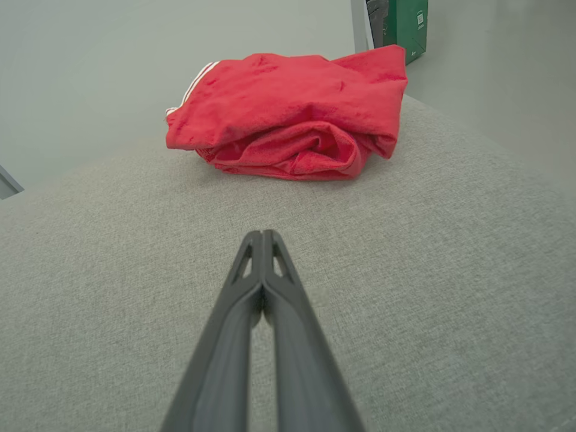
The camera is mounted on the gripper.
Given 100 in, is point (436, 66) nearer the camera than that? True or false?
true
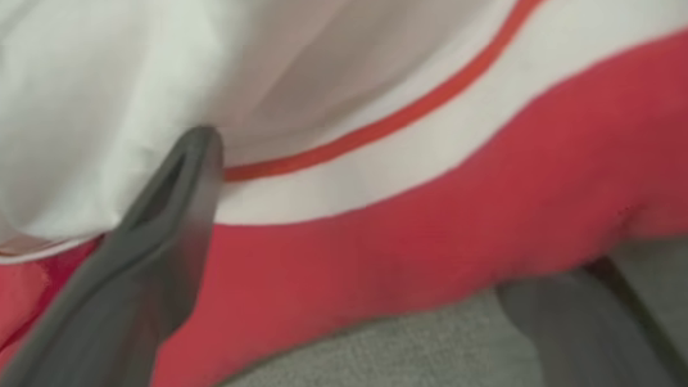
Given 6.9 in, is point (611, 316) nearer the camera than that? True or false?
true
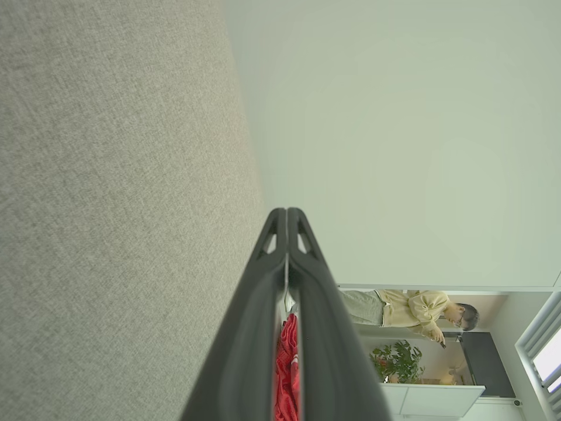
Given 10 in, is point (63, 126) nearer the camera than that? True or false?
true
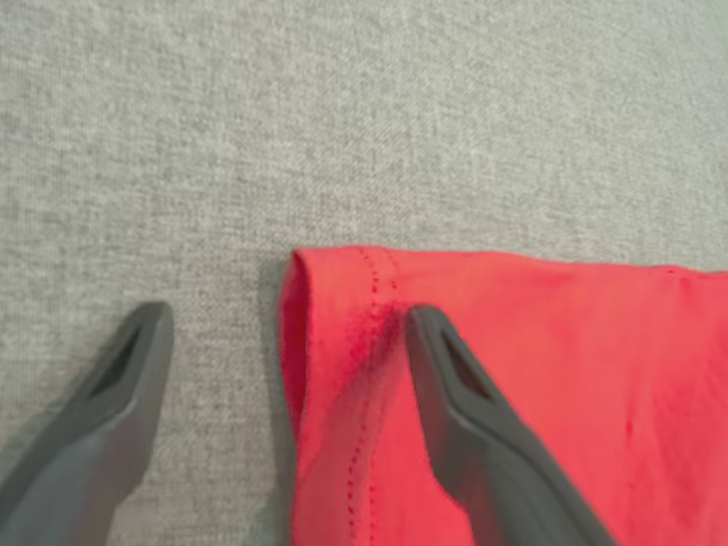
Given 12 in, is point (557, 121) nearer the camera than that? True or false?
true
